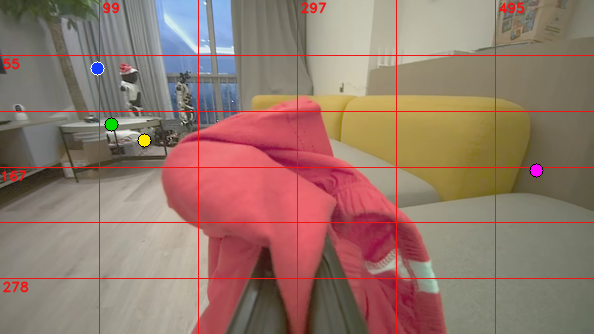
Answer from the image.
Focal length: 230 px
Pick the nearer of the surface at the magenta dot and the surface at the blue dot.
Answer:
the surface at the magenta dot
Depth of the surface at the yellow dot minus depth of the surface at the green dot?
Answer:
1.16 meters
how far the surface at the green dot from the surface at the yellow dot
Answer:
1.26 meters
